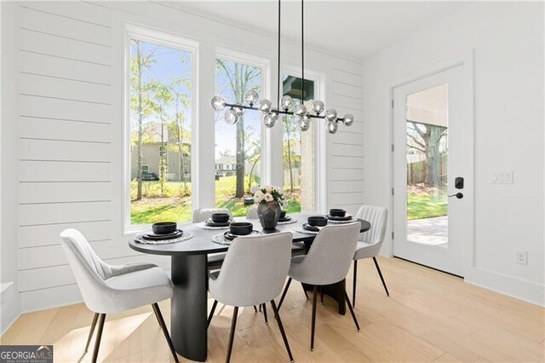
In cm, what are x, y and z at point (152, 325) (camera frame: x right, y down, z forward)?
(-92, 110, 226)

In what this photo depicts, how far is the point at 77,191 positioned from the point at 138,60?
4.81 feet

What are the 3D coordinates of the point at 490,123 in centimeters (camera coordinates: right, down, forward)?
(219, -58, 295)

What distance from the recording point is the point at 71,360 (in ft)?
6.00

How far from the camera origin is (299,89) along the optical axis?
13.6 ft

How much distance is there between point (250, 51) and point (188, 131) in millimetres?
1249

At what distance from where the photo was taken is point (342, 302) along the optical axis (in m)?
2.43

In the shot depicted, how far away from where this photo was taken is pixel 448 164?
341 cm

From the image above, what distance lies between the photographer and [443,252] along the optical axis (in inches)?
136

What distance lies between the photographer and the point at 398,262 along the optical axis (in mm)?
3865

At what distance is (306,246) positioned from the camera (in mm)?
2682

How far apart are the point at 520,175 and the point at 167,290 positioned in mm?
3170

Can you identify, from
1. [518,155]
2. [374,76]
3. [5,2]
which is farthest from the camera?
[374,76]

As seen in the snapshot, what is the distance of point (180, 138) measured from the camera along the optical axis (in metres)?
3.31

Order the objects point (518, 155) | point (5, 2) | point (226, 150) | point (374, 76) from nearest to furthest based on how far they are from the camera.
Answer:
1. point (5, 2)
2. point (518, 155)
3. point (226, 150)
4. point (374, 76)

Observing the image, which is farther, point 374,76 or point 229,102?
point 374,76

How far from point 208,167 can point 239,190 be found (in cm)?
53

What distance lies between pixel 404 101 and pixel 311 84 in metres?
1.28

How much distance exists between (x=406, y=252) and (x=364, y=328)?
2.03 metres

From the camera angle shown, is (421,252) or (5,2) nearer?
(5,2)

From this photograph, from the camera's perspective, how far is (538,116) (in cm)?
261

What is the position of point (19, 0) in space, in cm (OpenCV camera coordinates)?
(-211, -150, 244)

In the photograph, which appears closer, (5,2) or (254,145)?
(5,2)
